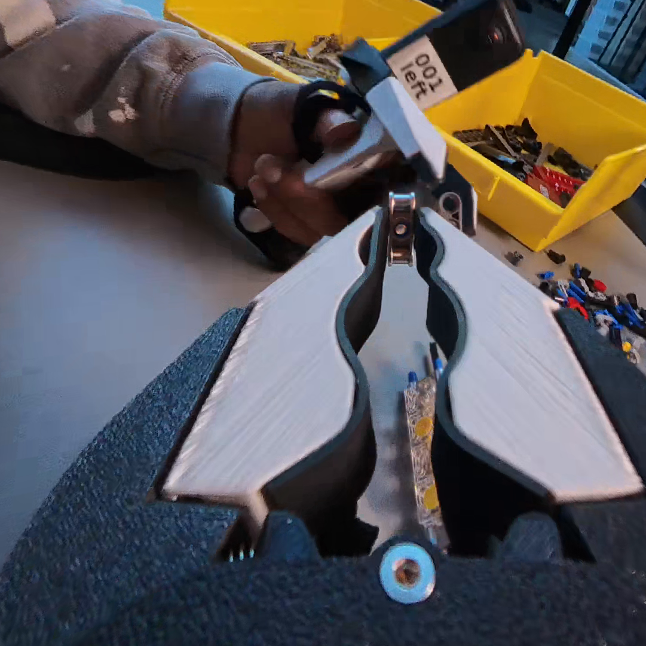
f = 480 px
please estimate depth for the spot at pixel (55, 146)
~330 millimetres
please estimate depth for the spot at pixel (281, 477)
~70 millimetres
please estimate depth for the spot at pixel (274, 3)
~541 millimetres
